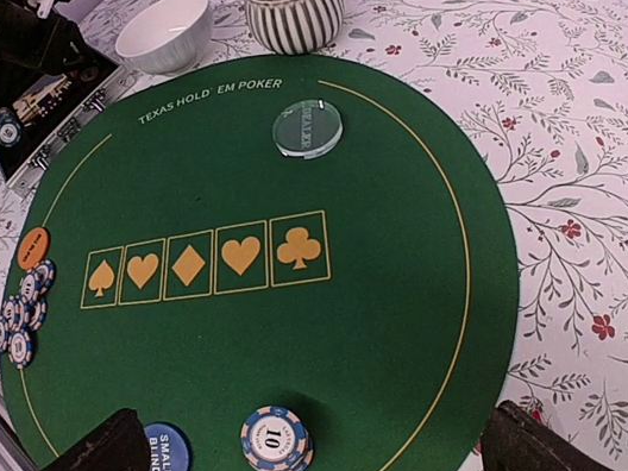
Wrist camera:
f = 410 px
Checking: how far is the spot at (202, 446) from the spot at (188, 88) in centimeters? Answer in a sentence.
The straight-line distance between the spot at (202, 446) and the spot at (188, 88) is 35.4 cm.
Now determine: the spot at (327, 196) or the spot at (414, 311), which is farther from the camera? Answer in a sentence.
In terms of distance to the camera, between the spot at (327, 196) and the spot at (414, 311) the larger belongs to the spot at (327, 196).
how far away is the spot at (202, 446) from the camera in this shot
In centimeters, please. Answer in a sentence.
The camera sees the spot at (202, 446) at a depth of 24.5 cm.
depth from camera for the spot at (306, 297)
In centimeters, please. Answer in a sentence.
The spot at (306, 297) lies at roughly 27.8 cm from the camera.
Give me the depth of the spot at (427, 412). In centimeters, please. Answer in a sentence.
Looking through the camera, the spot at (427, 412) is about 22.8 cm away.
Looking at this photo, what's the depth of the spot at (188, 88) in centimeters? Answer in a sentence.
Looking through the camera, the spot at (188, 88) is about 41.2 cm away.
